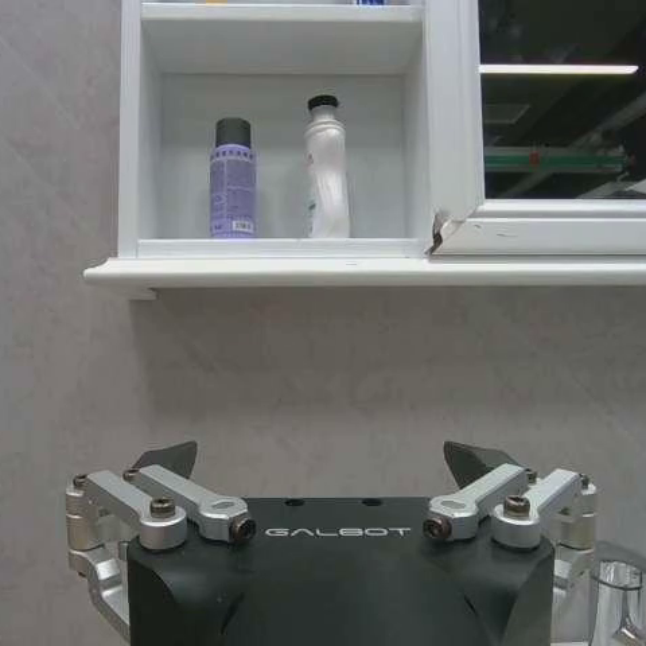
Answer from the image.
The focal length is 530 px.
Q: What depth does the camera see the purple bottle seen at (x=233, y=160) at?
A: 49.1 centimetres
Q: What's the actual width across the purple bottle seen at (x=233, y=160)?
A: 4.2 centimetres
Q: Compute the real length of the purple bottle seen at (x=233, y=160).
A: 11.7 centimetres
Q: please estimate depth for the tap
A: 46.4 centimetres
Q: what is distance of the white bottle seen at (x=326, y=133) to the camera
A: 50.4 centimetres
Q: Estimate the distance that separates the white bottle seen at (x=326, y=133) and the purple bottle seen at (x=233, y=160).
A: 9.3 centimetres
